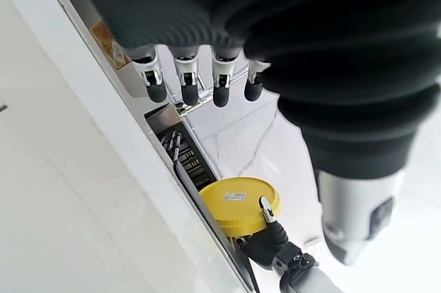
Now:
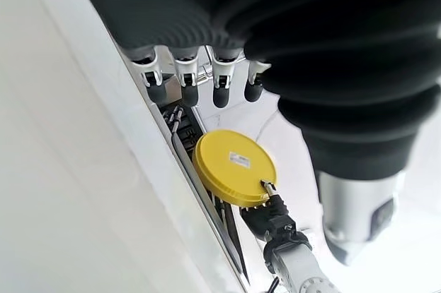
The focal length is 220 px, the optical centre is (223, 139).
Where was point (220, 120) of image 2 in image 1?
[218, 139]
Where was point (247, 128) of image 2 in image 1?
[245, 143]
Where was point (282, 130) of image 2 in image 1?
[280, 142]
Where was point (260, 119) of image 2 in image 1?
[257, 133]
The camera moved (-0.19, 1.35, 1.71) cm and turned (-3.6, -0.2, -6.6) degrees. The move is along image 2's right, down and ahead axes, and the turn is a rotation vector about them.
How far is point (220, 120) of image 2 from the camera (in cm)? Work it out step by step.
In image 1: (218, 139)
Lens distortion: small
With the camera's turn undone = (218, 139) rotated by (3.6, 0.2, 6.6) degrees = (220, 125)
Shift in y = 125 - 120 = 5 px, too small to triangulate
Depth by eye ≈ 76.7 cm
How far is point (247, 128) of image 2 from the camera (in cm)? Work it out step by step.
In image 1: (245, 143)
Lens distortion: small
With the camera's turn undone = (245, 143) rotated by (3.6, 0.2, 6.6) degrees = (246, 132)
Shift in y = 132 - 128 = 4 px, too small to triangulate
Depth by eye ≈ 78.1 cm
